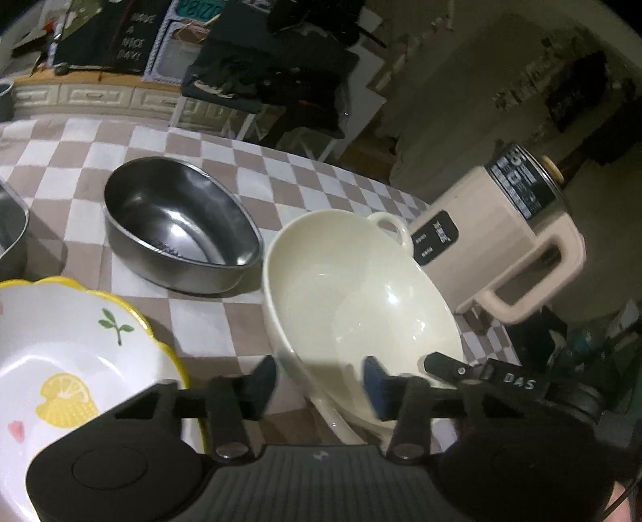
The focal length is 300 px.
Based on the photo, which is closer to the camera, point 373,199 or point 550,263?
point 550,263

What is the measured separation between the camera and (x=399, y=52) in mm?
1475

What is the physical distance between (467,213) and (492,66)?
2.51 meters

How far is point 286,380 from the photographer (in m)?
0.20

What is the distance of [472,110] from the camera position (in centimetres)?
191.3

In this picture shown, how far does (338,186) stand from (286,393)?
0.949 ft

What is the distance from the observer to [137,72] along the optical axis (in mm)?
1082

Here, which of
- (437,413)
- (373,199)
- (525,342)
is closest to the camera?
(437,413)

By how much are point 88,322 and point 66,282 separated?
24mm

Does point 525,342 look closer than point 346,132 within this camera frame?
Yes

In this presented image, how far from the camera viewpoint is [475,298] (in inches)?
13.37

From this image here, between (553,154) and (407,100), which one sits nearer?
(553,154)

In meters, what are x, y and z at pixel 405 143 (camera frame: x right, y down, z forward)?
(0.783, -1.393, 2.456)

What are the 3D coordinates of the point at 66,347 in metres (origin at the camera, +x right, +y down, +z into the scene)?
(-0.134, 0.028, 0.114)

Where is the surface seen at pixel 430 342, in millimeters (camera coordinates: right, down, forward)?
(91, 41, 237)

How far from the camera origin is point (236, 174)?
0.28m

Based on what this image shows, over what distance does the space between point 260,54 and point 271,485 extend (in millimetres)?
1716

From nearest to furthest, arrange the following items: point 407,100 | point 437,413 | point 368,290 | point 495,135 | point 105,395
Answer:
point 437,413 → point 105,395 → point 368,290 → point 495,135 → point 407,100

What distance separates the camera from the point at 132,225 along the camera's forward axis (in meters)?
0.18

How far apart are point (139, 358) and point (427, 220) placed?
0.34m

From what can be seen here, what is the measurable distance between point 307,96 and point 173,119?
2.405 feet

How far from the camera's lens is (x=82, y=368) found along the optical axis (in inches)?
4.60

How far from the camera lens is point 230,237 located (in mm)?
200
